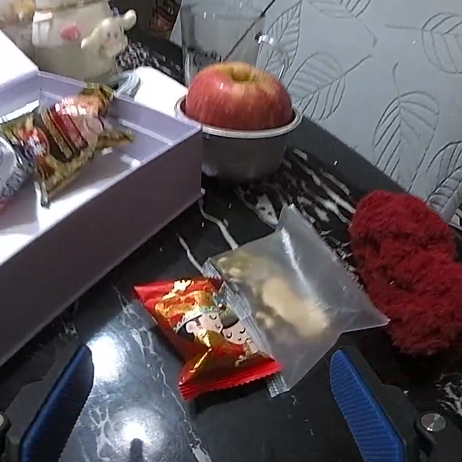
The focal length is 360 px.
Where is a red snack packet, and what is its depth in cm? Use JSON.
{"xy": [214, 341], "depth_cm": 16.1}
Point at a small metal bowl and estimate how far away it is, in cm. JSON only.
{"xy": [238, 156], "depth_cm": 25.4}
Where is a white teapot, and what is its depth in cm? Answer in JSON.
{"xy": [79, 38], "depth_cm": 32.1}
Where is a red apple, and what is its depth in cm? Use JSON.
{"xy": [231, 95], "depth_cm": 23.0}
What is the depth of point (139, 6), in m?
2.78
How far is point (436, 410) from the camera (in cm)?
16.2
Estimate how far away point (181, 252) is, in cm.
23.6
